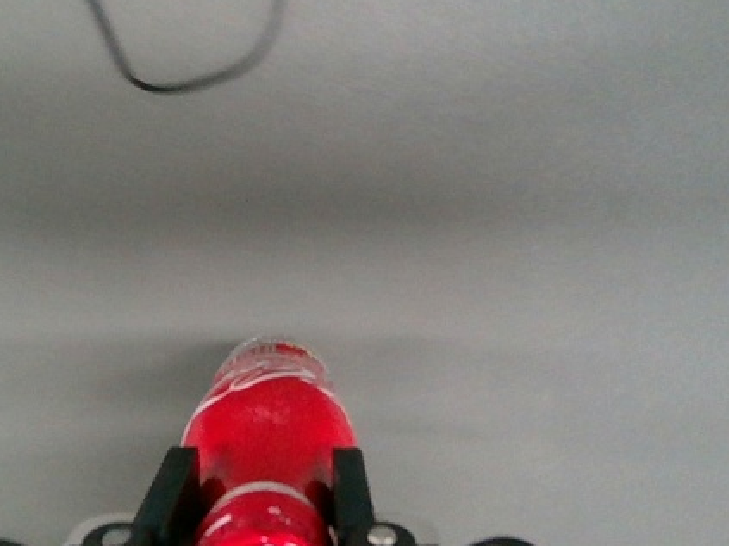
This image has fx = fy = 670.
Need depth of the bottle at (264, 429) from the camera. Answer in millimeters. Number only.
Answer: 151
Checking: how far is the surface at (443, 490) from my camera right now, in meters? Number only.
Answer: 0.369
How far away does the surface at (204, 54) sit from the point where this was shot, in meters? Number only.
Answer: 0.350
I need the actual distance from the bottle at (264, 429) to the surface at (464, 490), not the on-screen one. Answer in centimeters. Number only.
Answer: 24.6
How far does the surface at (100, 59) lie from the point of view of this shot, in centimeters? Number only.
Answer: 34.5
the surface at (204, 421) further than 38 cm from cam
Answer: no
